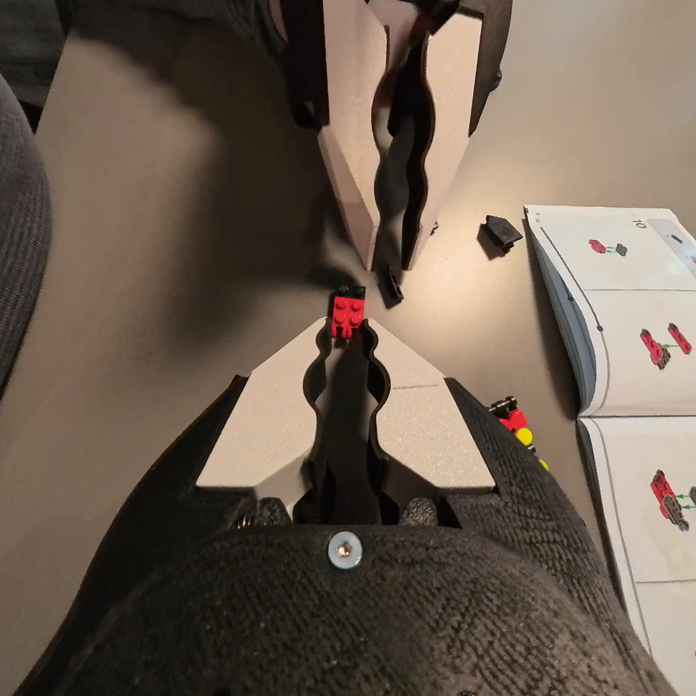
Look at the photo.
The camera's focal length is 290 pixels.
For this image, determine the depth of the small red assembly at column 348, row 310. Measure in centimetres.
15.2
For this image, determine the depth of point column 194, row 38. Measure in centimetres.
21.2
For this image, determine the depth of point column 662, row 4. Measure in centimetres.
26.7
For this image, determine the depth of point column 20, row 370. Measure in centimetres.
13.8
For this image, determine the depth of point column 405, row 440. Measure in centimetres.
7.4
